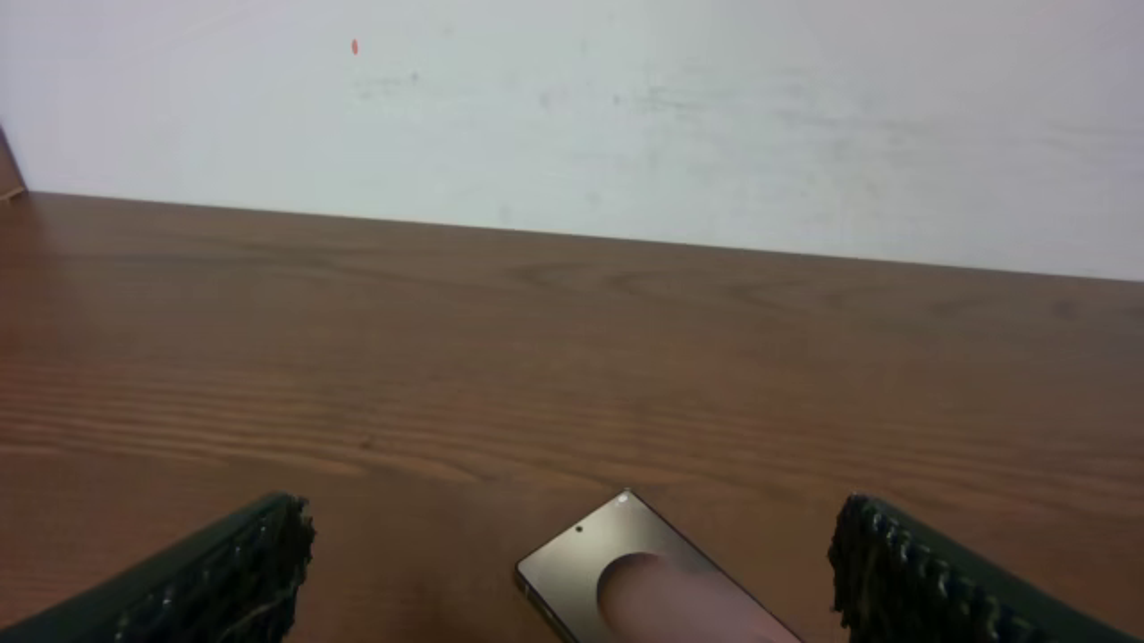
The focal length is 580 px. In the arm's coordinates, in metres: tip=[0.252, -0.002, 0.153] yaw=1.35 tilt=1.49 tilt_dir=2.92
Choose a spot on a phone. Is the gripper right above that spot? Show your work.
Phone: pixel (621, 583)
Going straight down, the gripper lands: below the image
Offset right in the image ≈ 0.035 m
Offset up in the image ≈ 0.103 m
Image right, in the arm's axes = (cos(yaw), sin(yaw)) = (cos(1.35), sin(1.35)) = (0.219, 0.976)
Image up, in the arm's axes = (-sin(yaw), cos(yaw)) = (-0.976, 0.219)
Move = offset right × image right + offset up × image up = 0.035 × (0.219, 0.976) + 0.103 × (-0.976, 0.219) = (-0.093, 0.057) m
Goal = tip + move = (0.252, -0.002) + (-0.093, 0.057) = (0.159, 0.055) m
Length of the move = √((-0.093)² + 0.057²) = 0.109 m
Lined up (within 0.02 m)? 0.109 ≥ 0.02, so no
